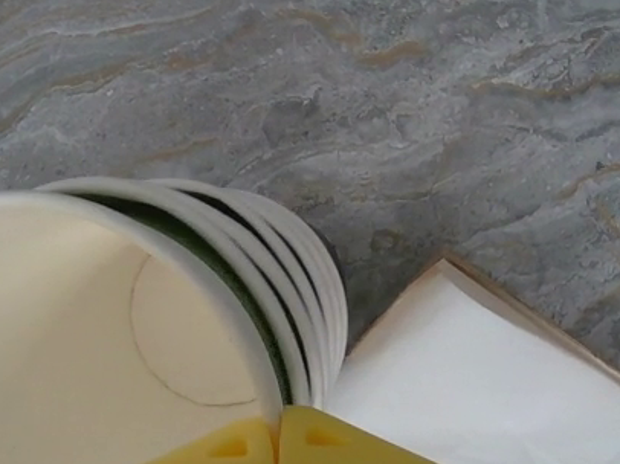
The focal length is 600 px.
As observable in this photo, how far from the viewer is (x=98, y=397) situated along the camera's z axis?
6.05 inches

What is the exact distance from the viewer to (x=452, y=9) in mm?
289

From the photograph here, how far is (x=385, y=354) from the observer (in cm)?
24.8

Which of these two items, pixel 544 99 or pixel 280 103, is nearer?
pixel 544 99

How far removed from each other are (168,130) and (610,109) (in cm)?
21.6

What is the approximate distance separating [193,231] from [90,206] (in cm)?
2.3

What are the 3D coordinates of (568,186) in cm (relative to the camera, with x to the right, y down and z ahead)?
(11.9, -2.1, 28.2)

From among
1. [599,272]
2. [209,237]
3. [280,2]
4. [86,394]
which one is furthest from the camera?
[280,2]

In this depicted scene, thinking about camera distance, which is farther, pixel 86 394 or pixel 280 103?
pixel 280 103

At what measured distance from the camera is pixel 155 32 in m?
0.316

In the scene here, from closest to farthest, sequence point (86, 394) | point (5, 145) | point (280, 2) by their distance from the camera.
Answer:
1. point (86, 394)
2. point (280, 2)
3. point (5, 145)

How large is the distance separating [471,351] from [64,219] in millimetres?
176

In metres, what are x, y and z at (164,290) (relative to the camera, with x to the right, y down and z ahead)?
(-0.042, 0.017, 0.169)

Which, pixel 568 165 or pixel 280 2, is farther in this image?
pixel 280 2

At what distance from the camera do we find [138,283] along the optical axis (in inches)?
6.58

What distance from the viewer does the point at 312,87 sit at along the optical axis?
0.990 feet

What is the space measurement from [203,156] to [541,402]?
0.643 feet

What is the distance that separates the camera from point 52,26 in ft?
1.075

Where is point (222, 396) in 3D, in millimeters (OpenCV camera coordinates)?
(-26, 48, 173)

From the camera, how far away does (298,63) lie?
0.993ft

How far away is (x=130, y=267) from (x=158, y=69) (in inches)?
7.35

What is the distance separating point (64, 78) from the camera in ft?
1.072
